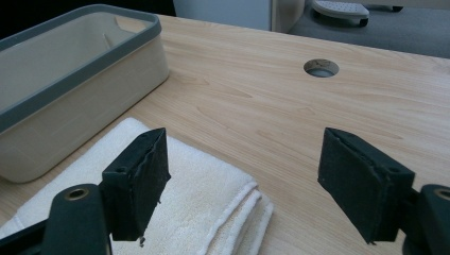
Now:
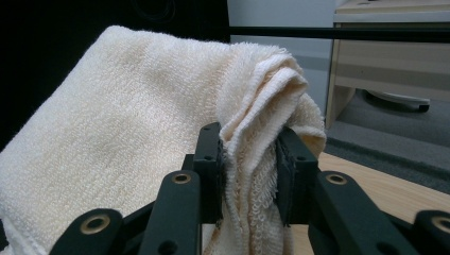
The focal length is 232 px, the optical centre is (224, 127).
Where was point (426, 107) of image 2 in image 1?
[365, 22]
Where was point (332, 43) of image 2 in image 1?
out of view
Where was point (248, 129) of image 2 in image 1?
out of view
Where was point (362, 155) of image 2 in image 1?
hidden
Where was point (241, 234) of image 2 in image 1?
out of view
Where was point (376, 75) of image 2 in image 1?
out of view
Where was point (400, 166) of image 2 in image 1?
hidden
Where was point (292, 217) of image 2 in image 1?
on the gripper
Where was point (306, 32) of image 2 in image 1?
out of view
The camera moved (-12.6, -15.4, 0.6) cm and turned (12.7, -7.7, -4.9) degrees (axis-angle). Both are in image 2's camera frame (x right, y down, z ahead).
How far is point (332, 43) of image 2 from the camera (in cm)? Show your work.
Same point in image 1: out of view, so can't triangulate
Estimated depth: about 124.4 cm
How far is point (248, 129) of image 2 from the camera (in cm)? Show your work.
Same point in image 1: out of view, so can't triangulate
Estimated depth: about 8.0 cm
